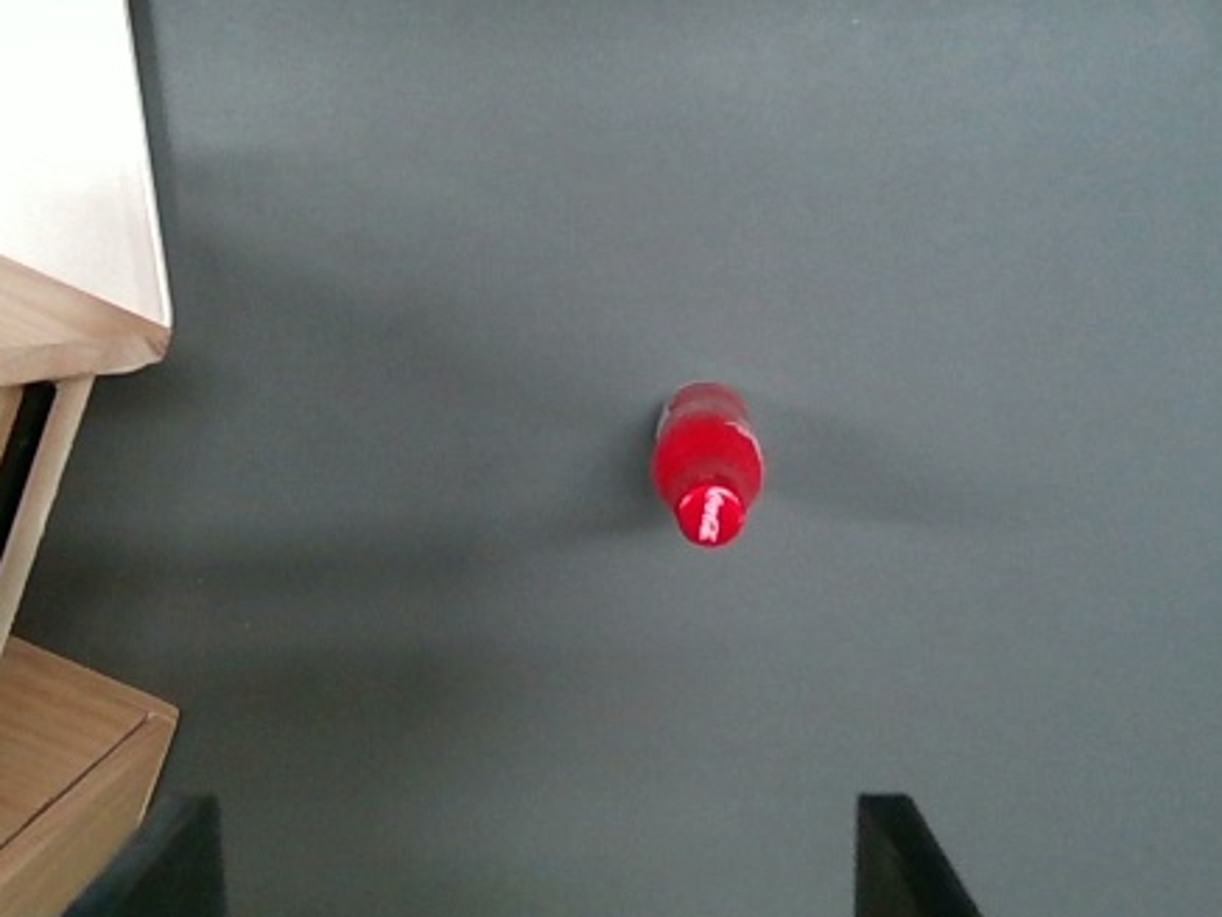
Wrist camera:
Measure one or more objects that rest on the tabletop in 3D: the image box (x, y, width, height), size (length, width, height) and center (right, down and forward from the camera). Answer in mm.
1. red bottle: [652, 383, 111, 165]; [47, 38, 192]; [45, -6, 523] mm

